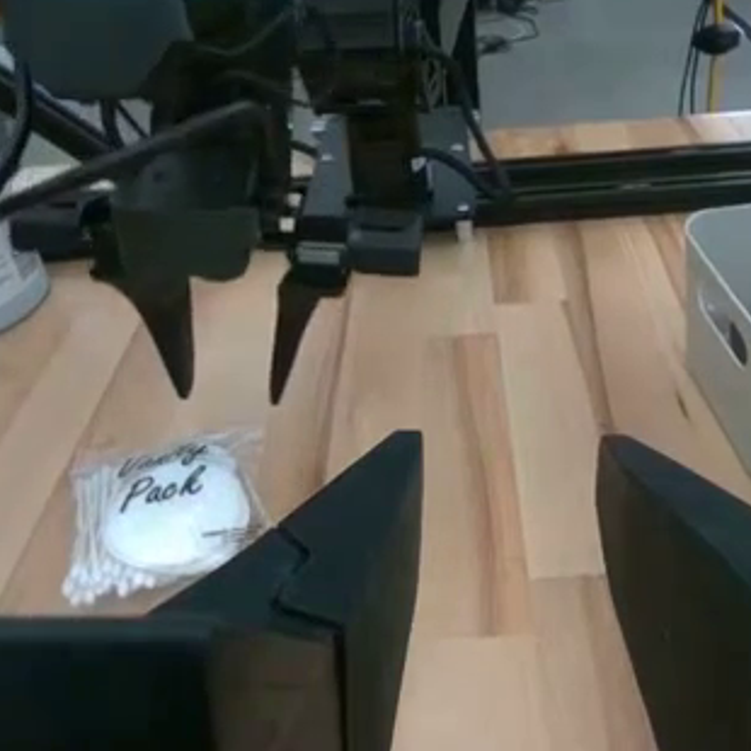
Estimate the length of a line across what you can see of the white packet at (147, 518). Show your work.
Actual size: about 8.1 cm
Endpoints: (75, 535), (255, 494)
Size in pixels = sqrt((255 - 75)^2 + (535 - 494)^2) = 185 px
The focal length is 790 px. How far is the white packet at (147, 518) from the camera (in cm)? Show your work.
Depth = focal length * actual size / size in pixels = 790 * 8.1 / 185 = 34.6 cm
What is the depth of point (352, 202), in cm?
57.6
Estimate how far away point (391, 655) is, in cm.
8.1
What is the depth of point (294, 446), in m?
0.405
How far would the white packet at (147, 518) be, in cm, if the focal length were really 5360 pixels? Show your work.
Depth = focal length * actual size / size in pixels = 5360 * 8.1 / 185 = 234.7 cm
